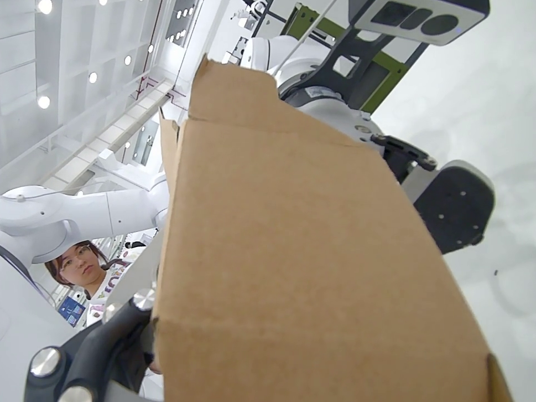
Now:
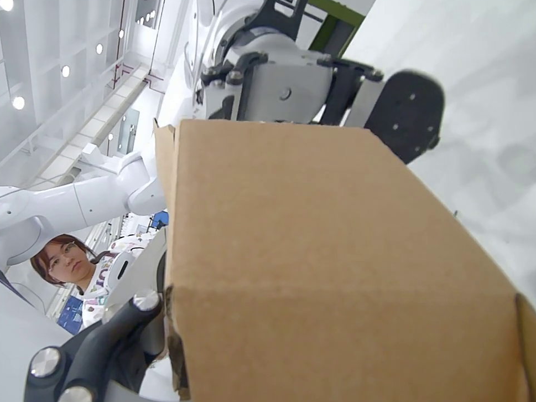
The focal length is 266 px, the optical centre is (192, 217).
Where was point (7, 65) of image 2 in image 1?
[38, 64]
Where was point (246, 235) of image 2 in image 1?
moved
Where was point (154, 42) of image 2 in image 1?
[181, 59]
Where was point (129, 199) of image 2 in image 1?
[158, 215]
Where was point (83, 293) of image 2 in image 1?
[90, 297]
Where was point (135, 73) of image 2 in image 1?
[159, 87]
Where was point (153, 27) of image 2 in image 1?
[182, 45]
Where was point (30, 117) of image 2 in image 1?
[53, 117]
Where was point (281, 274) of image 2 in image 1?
moved
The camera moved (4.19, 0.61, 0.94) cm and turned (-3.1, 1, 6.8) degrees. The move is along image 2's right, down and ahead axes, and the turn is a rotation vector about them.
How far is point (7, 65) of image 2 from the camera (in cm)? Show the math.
In image 1: (38, 64)
Lens distortion: too large to triangulate
Depth ~ 404.5 cm
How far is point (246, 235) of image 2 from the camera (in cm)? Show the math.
In image 1: it moved, so can't triangulate
Depth ~ 6.2 cm
